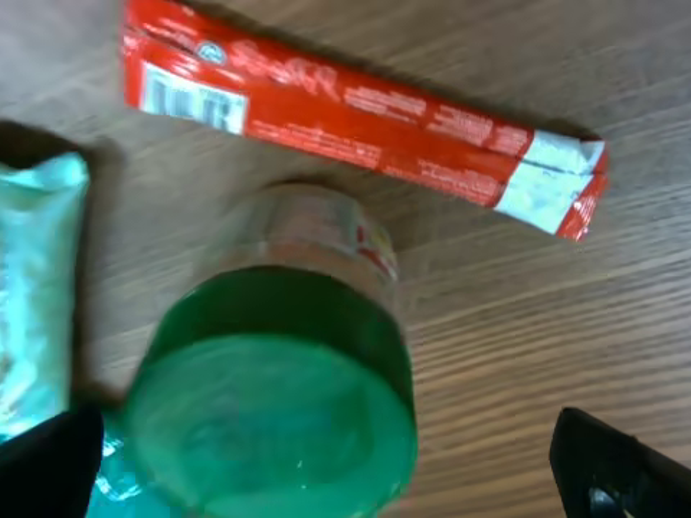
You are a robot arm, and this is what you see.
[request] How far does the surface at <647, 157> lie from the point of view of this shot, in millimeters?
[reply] around 155 mm
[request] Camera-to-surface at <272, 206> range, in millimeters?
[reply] around 141 mm
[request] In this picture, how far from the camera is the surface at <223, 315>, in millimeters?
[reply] around 88 mm
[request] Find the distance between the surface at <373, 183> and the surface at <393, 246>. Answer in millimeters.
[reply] around 25 mm
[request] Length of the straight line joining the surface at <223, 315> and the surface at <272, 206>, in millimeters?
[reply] around 60 mm
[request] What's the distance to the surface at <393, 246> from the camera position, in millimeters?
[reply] around 171 mm
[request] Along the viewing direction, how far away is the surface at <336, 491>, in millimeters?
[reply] around 94 mm
